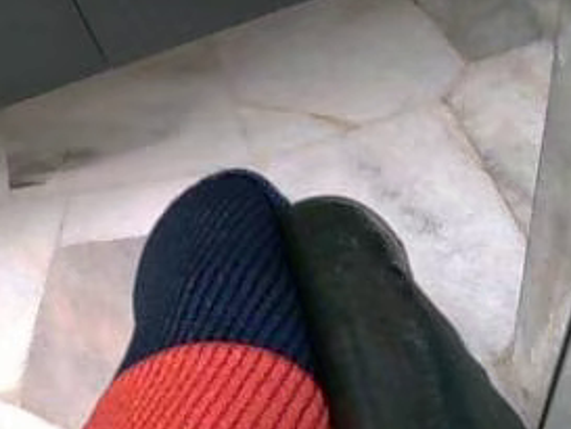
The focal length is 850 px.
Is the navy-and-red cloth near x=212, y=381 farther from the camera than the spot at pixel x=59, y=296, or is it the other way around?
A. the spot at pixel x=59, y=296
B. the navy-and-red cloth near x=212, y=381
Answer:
A
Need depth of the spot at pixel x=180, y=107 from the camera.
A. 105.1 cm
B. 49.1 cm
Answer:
A
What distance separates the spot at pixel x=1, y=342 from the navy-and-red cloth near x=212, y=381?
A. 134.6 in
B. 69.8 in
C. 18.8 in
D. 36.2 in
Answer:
D
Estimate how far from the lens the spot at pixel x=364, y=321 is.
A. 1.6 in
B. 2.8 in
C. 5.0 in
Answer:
B
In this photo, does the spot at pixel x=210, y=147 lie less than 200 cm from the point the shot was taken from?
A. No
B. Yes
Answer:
B
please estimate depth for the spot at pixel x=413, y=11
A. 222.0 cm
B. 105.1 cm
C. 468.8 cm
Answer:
B
